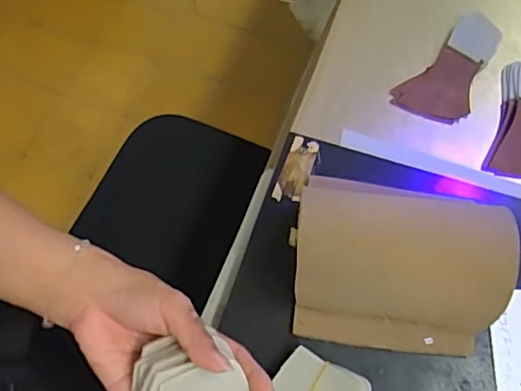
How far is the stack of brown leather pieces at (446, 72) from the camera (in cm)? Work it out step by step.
Endpoints: (493, 23), (408, 113)
Real span ≈ 16.1 cm
Apparent span = √((493 - 408)² + (113 - 23)²) = 124 px
Focal length ≈ 540 px
Depth = focal length × real span / apparent span = 540 × 16.1 / 124 = 70.1 cm
